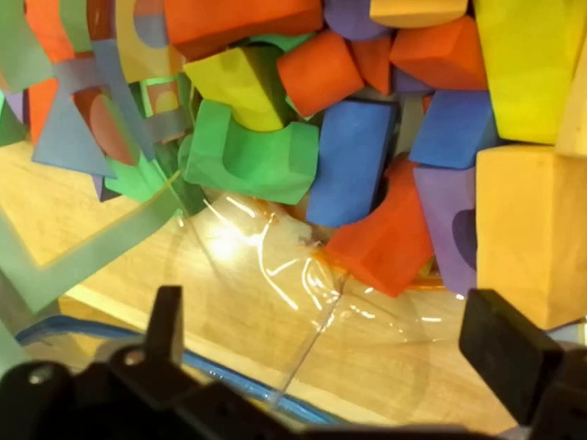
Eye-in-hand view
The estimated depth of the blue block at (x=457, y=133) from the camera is 246 mm.
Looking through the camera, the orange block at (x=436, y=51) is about 224 mm away.
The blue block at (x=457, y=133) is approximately 36 mm in width.
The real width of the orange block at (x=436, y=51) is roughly 37 mm.
